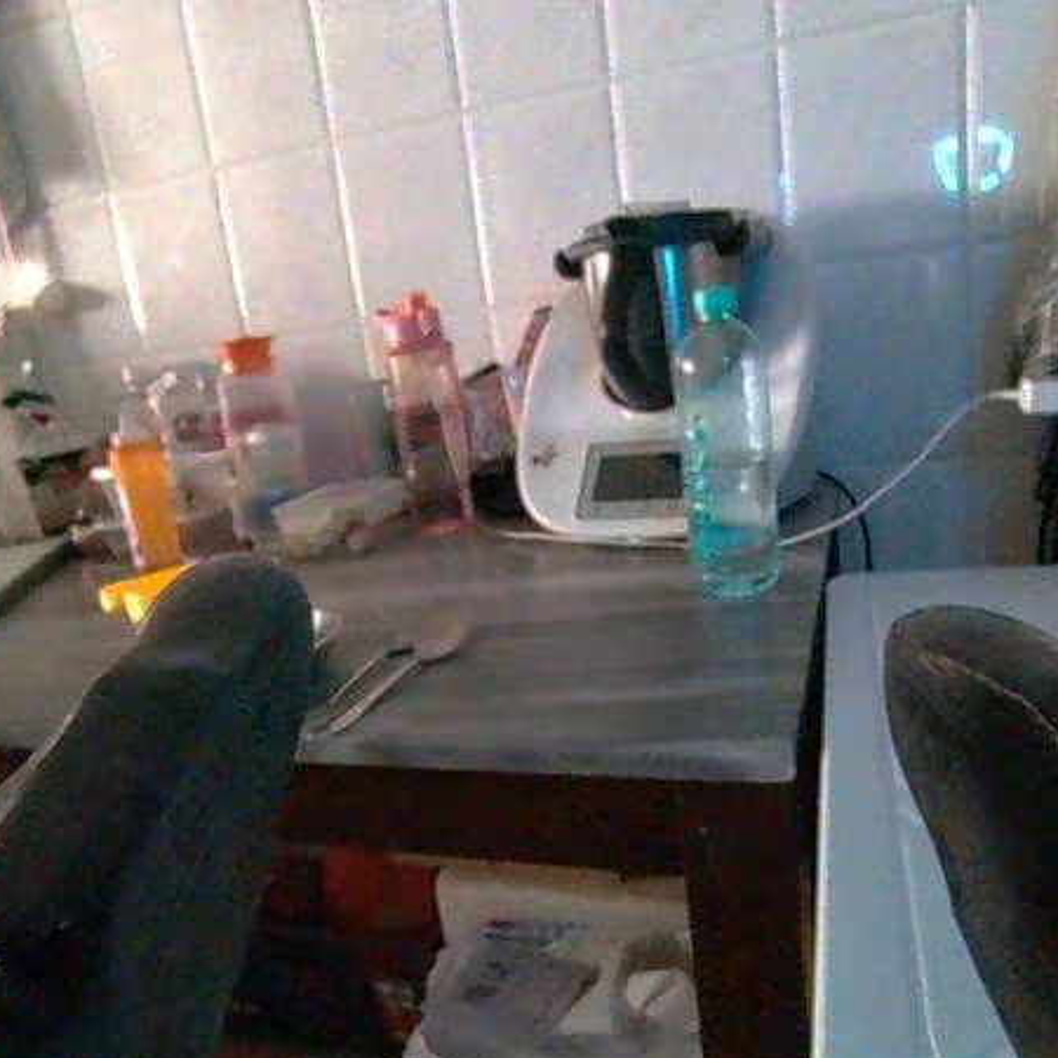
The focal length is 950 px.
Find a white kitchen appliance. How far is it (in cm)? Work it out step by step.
Pixel: (598, 433)
Opposite edges: (666, 212), (666, 534)
Size in the image = 534 − 212 = 322 px
Real size ≈ 28.4 cm
Distance from the camera = focal length × real size ÷ size in the image = 950 × 28.4 ÷ 322 = 83.8 cm
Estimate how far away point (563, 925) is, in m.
1.035
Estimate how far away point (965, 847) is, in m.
0.084
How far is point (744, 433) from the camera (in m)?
0.666
